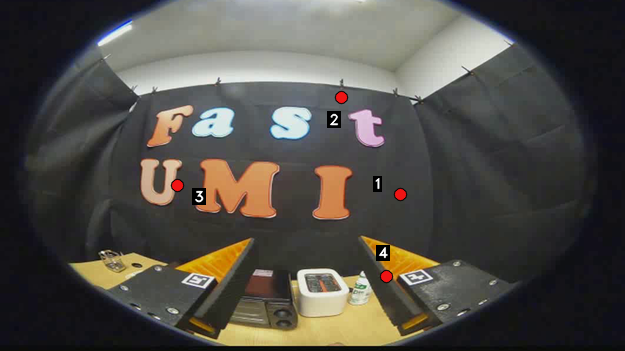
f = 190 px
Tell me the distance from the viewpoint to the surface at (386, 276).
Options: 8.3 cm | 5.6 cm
8.3 cm

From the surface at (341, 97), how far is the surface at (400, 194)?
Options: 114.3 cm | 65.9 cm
65.9 cm

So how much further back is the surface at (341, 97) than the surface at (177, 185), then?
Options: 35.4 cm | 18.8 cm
18.8 cm

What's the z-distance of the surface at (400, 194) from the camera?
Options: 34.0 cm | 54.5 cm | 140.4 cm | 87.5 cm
87.5 cm

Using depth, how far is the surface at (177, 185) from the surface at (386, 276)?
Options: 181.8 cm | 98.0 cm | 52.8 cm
98.0 cm

